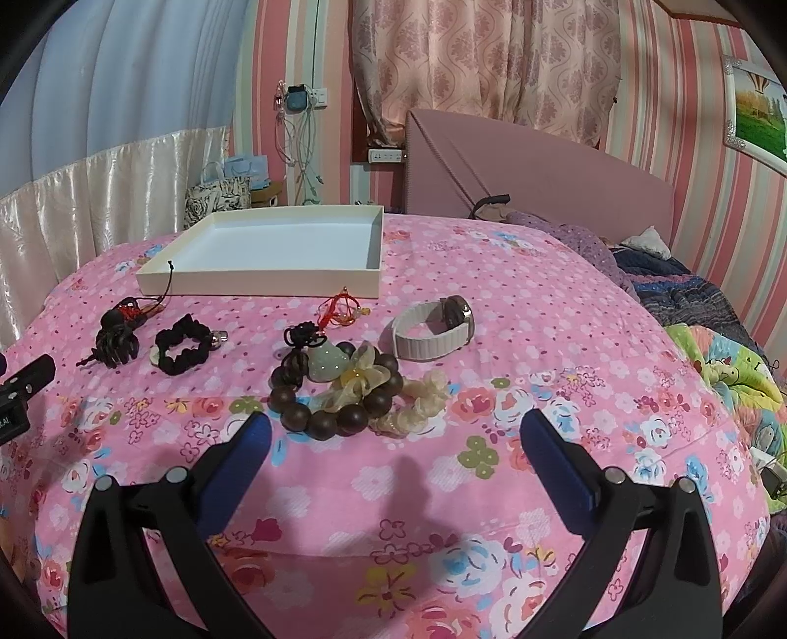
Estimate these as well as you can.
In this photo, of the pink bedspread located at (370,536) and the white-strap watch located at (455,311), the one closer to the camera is the pink bedspread.
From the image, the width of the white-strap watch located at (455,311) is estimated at 7.1 cm.
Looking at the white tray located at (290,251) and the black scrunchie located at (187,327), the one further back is the white tray.
